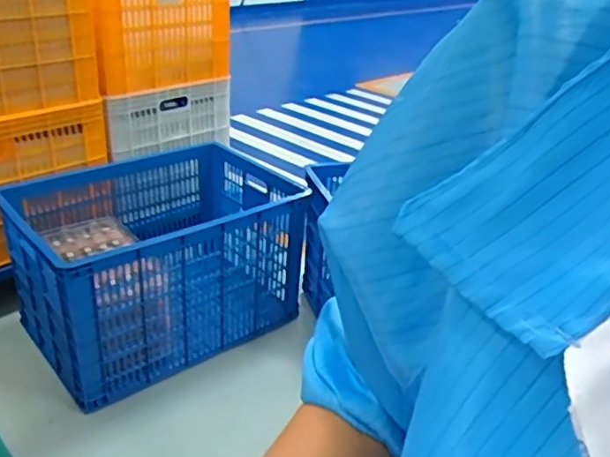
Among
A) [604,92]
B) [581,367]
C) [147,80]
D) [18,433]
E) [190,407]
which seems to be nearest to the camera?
[581,367]

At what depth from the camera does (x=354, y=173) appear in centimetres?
23.1

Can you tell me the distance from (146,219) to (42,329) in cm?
46.6

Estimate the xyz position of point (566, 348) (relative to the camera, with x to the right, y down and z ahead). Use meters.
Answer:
(0.057, 0.026, 0.133)

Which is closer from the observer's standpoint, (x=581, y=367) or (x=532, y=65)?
(x=581, y=367)

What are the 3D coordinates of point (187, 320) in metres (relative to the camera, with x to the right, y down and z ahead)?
(-0.278, 0.218, 1.398)

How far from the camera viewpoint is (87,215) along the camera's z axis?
1482 mm

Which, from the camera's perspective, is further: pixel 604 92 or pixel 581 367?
pixel 604 92

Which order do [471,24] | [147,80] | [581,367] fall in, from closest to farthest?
[581,367] → [471,24] → [147,80]

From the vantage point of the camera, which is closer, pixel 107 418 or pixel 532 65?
pixel 532 65

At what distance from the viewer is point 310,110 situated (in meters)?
2.909

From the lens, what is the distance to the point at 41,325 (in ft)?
4.289

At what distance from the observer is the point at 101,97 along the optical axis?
1.480 m

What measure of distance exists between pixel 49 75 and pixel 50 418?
766 millimetres

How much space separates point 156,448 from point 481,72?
1290 millimetres

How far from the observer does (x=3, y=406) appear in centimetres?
122.4

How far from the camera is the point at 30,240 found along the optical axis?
1173 mm

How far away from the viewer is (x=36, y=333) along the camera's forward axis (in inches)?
53.69

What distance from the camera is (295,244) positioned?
1527 mm

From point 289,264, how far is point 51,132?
2.189 feet

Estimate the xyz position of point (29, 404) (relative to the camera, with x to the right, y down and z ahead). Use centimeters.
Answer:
(-58.5, 37.4, 124.0)

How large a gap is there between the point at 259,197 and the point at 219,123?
291mm

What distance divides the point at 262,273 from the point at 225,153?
1.312 feet
